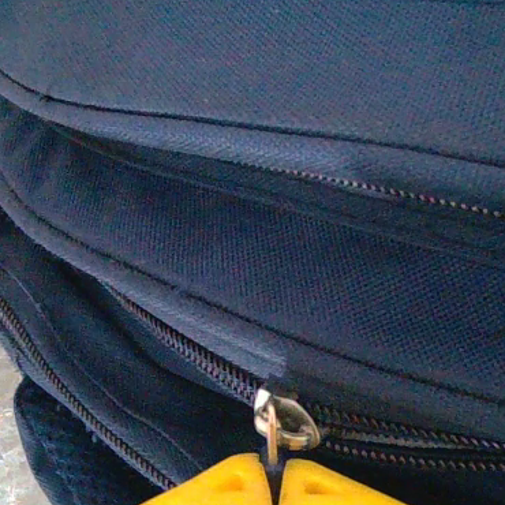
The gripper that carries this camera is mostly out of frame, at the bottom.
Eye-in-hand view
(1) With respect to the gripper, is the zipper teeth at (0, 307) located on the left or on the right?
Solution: left
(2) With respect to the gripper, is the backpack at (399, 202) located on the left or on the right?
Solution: right
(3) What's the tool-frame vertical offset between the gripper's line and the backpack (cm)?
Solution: up: 4
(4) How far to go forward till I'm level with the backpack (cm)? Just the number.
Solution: 2
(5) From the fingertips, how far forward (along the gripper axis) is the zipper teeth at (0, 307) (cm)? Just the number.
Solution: 6
